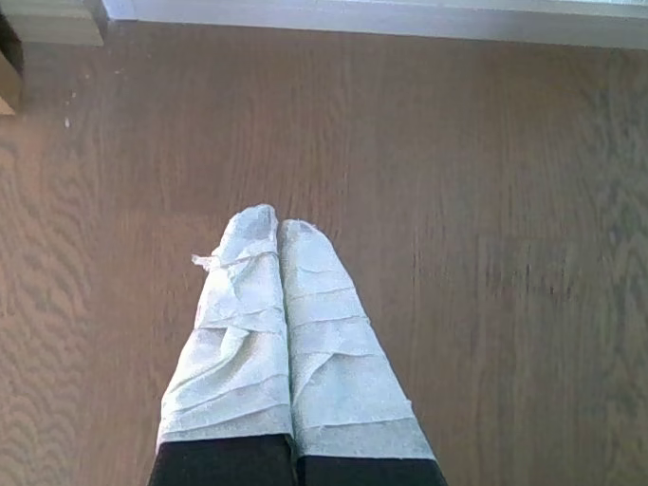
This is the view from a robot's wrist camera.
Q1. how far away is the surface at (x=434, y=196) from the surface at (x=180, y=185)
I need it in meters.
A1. approx 0.266 meters

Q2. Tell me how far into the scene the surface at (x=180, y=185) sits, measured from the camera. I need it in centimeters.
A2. 63.6 centimeters, roughly.

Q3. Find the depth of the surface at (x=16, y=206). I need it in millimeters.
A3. About 605 millimeters.

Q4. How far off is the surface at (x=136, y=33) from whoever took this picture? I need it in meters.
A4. Roughly 0.662 meters.

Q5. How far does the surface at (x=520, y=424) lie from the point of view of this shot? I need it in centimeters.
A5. Around 63.9 centimeters.

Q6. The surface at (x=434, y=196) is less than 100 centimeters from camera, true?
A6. Yes.

